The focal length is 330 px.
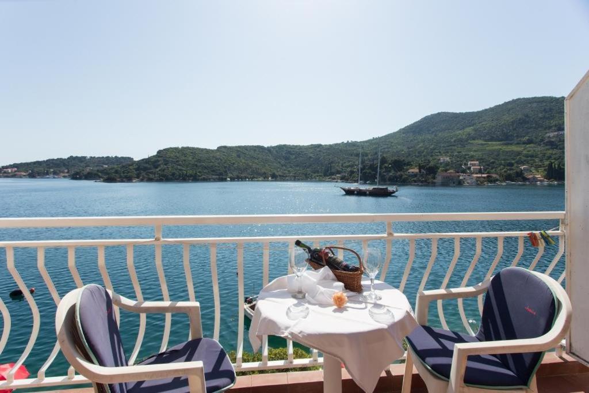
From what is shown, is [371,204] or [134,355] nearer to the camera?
[134,355]

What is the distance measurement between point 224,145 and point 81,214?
135 ft

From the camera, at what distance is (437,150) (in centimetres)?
5238

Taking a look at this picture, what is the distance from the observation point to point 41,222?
1899mm

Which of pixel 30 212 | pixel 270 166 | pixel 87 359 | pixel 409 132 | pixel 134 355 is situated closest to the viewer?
pixel 87 359

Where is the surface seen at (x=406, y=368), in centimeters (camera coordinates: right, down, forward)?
(65, 99, 189)

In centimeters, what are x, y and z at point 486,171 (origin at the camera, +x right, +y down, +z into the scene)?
(2792, -363, 4731)

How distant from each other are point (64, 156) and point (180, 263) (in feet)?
230

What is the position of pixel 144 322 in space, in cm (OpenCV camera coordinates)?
(-101, 85, 220)

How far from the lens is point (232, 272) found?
636 inches

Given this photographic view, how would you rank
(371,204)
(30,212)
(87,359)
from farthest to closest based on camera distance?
1. (371,204)
2. (30,212)
3. (87,359)

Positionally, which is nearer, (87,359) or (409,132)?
(87,359)

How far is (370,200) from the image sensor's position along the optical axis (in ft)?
167

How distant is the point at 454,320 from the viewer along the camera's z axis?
1059 cm

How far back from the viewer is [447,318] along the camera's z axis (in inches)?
424

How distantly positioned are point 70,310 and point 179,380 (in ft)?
1.89

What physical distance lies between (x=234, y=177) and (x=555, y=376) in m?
67.9

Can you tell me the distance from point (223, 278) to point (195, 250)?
630cm

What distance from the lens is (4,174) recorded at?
73500 mm

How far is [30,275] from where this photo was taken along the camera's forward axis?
15.4 metres

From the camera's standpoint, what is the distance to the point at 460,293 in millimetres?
1847

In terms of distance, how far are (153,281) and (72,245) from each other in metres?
14.1

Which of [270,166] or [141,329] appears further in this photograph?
[270,166]
